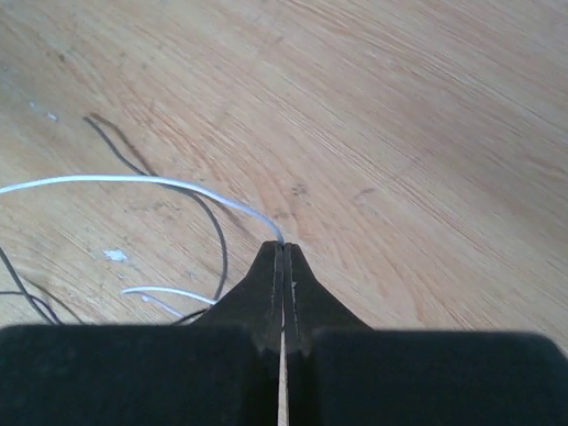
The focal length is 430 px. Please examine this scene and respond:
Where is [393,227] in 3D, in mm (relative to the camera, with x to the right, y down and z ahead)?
(71, 9, 277)

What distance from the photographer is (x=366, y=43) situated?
0.28 metres

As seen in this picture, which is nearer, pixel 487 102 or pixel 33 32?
pixel 487 102

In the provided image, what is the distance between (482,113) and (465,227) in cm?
7.5

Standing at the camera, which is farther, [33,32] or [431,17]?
[33,32]

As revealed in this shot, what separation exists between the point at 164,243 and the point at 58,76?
0.453 feet

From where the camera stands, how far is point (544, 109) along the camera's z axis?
268 millimetres

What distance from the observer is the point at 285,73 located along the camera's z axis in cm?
28.4

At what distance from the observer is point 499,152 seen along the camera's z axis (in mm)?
271

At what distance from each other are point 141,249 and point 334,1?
21.0 centimetres

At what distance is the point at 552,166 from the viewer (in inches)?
10.53

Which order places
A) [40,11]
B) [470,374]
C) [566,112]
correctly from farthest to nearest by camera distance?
[40,11] > [566,112] > [470,374]

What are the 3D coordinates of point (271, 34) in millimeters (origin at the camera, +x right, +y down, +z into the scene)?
(-8, -119, 285)

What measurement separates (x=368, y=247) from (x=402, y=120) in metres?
0.09

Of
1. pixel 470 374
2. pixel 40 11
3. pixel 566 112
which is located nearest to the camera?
pixel 470 374

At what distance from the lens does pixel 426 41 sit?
0.28 metres

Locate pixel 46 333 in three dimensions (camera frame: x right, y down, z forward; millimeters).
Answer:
(-18, 9, 33)

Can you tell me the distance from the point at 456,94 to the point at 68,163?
264 millimetres

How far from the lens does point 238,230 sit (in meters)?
0.29

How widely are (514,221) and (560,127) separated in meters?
0.07

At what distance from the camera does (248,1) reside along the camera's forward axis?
287 millimetres

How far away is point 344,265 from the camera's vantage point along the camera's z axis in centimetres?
28.0

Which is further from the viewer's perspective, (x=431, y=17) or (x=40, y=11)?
(x=40, y=11)
